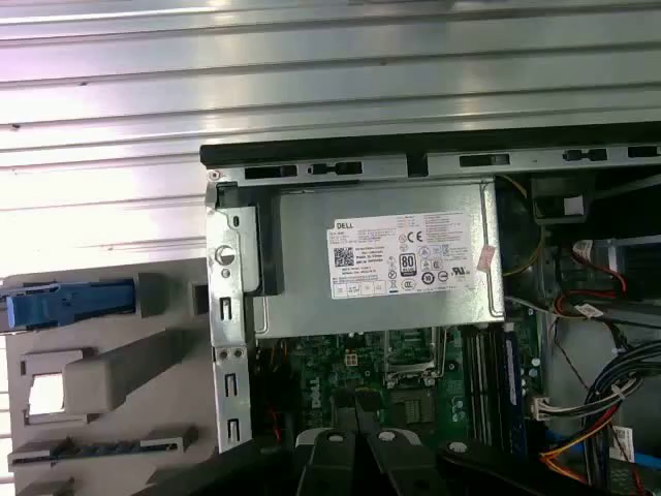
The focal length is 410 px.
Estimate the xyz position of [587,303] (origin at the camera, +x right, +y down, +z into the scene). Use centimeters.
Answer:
(18.7, 3.6, 29.3)

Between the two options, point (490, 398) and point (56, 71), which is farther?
point (56, 71)

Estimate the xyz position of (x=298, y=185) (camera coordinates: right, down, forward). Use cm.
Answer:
(-1.5, -3.5, 21.4)

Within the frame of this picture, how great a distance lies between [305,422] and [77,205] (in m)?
0.286

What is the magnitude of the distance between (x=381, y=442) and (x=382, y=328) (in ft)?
0.362

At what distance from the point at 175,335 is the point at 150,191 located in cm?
13.5

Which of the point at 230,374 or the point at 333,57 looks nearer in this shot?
the point at 230,374

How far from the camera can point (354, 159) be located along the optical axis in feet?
0.696

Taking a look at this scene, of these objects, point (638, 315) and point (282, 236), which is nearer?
point (282, 236)

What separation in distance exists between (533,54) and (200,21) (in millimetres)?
323

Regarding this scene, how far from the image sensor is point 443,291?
0.723 feet

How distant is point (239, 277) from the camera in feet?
0.674

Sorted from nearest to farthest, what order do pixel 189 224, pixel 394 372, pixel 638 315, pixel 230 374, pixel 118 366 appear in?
pixel 230 374
pixel 118 366
pixel 638 315
pixel 394 372
pixel 189 224

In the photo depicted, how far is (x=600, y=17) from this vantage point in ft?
1.305

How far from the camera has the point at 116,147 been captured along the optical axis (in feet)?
1.251

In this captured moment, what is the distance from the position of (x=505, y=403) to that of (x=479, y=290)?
18.5cm

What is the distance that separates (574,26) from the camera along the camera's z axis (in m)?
0.397

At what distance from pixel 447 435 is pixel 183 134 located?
36.3cm

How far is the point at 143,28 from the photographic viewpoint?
1.270ft

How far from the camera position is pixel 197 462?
359mm

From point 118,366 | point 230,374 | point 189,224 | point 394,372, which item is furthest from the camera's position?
point 189,224

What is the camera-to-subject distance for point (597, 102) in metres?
0.394

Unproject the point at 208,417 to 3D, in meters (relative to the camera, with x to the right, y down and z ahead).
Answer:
(-0.107, 0.147, 0.364)
